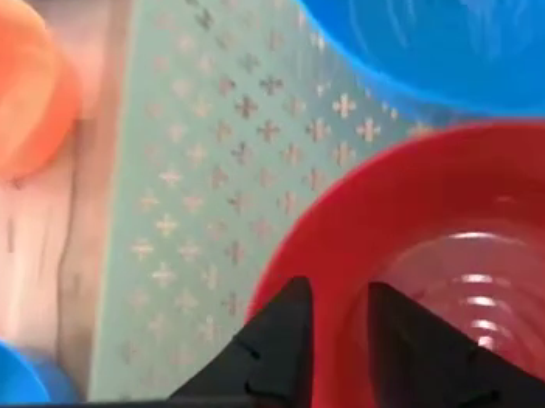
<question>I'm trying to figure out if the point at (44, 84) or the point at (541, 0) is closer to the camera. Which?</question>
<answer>The point at (541, 0)</answer>
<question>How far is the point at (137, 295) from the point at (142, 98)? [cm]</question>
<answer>6.7 centimetres</answer>
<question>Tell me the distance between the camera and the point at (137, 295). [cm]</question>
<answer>16.1 centimetres</answer>
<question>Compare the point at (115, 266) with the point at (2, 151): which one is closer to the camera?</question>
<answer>The point at (115, 266)</answer>
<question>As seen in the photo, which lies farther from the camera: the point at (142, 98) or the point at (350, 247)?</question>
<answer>The point at (142, 98)</answer>
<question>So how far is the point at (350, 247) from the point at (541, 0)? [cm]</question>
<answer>10.5 centimetres</answer>
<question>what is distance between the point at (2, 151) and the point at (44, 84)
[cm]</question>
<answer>5.2 centimetres</answer>
